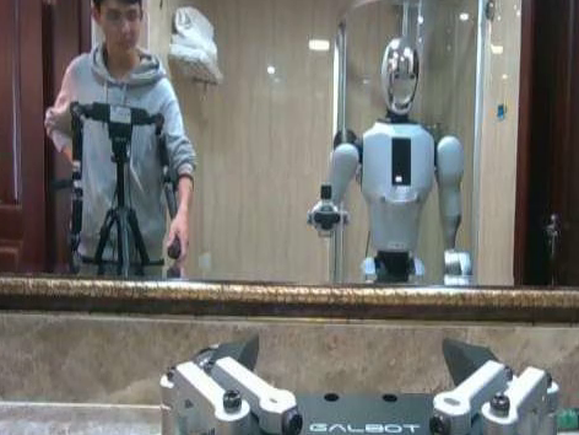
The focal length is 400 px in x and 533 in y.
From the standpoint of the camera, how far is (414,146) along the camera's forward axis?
107.9 cm

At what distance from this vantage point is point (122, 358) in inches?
27.79

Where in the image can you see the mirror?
(326, 101)

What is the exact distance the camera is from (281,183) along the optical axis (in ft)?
8.147

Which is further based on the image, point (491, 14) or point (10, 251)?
point (491, 14)

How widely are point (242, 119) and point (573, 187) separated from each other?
69.83 inches

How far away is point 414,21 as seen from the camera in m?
2.134

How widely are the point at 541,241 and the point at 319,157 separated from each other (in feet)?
4.275

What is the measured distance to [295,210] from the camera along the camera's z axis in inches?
97.79

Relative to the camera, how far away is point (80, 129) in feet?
3.964

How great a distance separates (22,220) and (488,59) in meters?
2.147

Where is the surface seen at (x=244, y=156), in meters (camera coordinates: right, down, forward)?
(-0.265, -0.278, 2.494)

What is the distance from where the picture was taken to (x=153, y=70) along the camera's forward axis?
1322mm

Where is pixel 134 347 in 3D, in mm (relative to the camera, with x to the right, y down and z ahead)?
(-258, 163, 706)

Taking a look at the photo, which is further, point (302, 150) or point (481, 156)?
point (302, 150)

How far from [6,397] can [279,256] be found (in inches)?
71.53

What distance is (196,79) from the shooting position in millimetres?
2223

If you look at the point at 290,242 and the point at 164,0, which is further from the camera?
the point at 290,242
